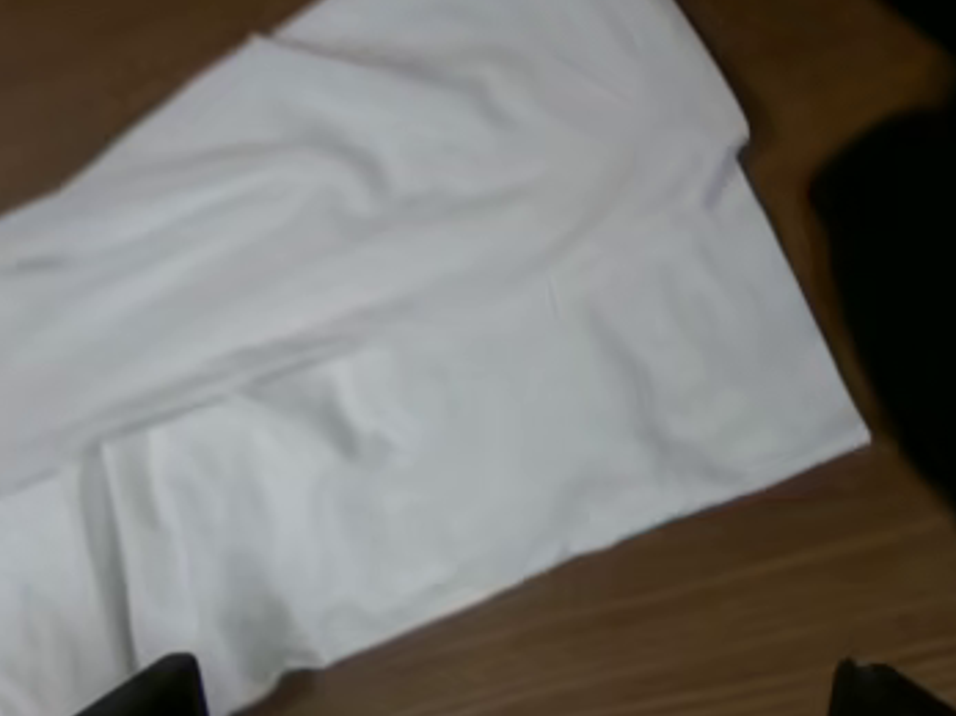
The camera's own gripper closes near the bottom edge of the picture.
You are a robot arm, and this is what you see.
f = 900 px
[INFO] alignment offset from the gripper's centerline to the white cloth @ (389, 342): left: 8 cm / down: 10 cm
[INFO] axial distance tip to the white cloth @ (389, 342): 35 cm
